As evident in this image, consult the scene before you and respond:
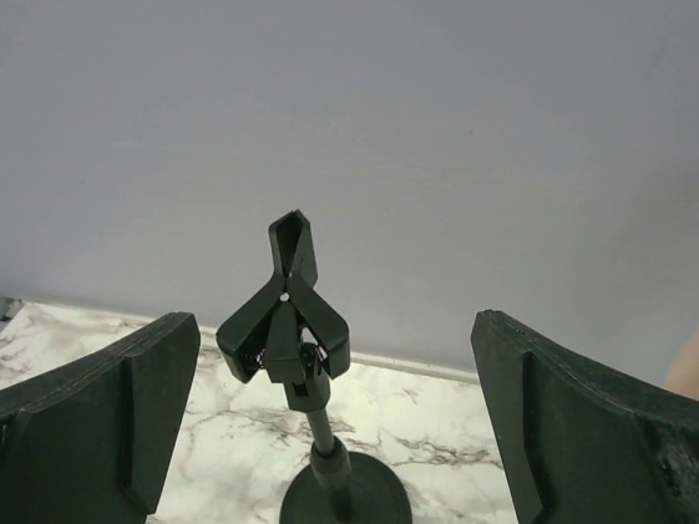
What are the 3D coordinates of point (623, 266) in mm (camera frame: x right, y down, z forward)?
(203, 4, 357)

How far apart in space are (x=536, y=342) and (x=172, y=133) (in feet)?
1.10

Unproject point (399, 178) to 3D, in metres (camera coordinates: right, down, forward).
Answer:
(0.036, -0.060, 0.351)

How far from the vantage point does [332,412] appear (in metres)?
0.48

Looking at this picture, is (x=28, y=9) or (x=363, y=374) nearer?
(x=28, y=9)

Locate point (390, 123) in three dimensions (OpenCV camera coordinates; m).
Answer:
(0.027, -0.090, 0.319)

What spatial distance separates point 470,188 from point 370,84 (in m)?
0.10

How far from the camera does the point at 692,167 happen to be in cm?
28.9

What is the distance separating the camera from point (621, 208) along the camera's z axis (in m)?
0.32

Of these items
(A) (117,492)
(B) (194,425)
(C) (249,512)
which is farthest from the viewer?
(B) (194,425)

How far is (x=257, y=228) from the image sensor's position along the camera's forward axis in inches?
16.76

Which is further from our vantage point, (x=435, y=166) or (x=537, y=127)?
(x=435, y=166)

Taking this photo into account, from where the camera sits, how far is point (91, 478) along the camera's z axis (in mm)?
89

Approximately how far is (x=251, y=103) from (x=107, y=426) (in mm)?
278

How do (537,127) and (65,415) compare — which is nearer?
(65,415)

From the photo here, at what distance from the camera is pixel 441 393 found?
48.3 cm

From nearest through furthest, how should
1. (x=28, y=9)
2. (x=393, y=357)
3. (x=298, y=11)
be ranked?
(x=298, y=11) → (x=28, y=9) → (x=393, y=357)

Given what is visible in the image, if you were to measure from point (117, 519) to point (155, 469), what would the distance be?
18 mm

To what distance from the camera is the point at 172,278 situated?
20.22 inches

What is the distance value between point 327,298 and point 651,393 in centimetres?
40.0

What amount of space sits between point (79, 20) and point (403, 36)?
8.43 inches

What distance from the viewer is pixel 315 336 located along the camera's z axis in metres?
0.19

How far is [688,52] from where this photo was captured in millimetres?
246
